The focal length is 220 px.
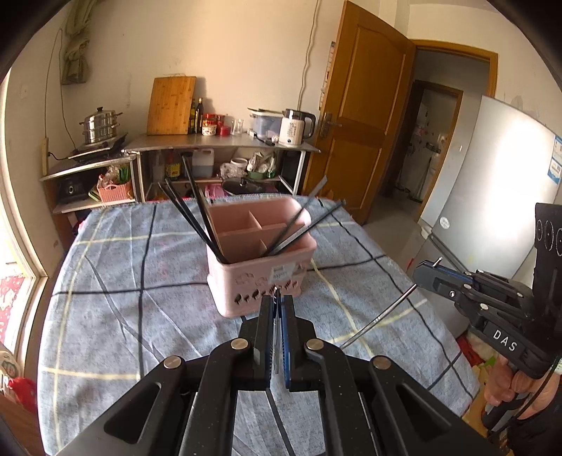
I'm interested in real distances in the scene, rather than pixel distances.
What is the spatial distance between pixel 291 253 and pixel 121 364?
0.290 m

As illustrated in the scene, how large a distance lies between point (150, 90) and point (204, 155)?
67.5cm

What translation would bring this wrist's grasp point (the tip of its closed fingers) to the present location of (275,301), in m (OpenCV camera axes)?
(-0.001, -0.002, -0.008)

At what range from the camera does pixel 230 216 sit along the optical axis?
0.311 metres

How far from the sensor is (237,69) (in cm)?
113.6

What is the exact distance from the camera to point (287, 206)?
13.75 inches

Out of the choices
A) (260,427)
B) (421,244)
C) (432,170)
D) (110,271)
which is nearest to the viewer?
(260,427)

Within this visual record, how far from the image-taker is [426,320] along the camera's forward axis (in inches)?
13.60

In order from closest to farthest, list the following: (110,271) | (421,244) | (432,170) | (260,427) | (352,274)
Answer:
1. (260,427)
2. (110,271)
3. (352,274)
4. (421,244)
5. (432,170)

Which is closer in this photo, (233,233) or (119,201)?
(233,233)

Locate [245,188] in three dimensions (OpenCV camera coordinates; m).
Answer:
(-0.215, -0.373, 1.374)

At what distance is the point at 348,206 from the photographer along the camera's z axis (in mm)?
1861

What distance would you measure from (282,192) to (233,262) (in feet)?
4.492

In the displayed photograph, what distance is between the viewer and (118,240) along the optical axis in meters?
0.383

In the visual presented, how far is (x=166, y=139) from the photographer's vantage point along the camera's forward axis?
109.4 centimetres

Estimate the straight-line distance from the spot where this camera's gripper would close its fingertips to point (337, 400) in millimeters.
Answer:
82

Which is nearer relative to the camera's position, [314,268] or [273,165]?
[314,268]

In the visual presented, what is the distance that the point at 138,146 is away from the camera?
93.6 cm

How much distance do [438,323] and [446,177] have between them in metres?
2.622

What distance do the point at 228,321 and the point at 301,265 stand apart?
139 mm

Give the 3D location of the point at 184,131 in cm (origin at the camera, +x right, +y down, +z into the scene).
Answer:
(-64.6, -78.4, 123.7)

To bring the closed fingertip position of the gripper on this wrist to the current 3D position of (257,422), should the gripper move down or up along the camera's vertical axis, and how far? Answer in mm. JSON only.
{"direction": "down", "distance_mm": 178}

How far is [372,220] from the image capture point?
226.5cm

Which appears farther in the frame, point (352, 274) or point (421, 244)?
point (421, 244)

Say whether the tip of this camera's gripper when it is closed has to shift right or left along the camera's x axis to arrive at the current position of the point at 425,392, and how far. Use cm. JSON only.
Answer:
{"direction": "right", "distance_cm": 4.8}

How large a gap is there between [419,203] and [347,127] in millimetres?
2851

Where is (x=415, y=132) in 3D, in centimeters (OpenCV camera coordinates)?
(216.2, -178.1, 255.9)
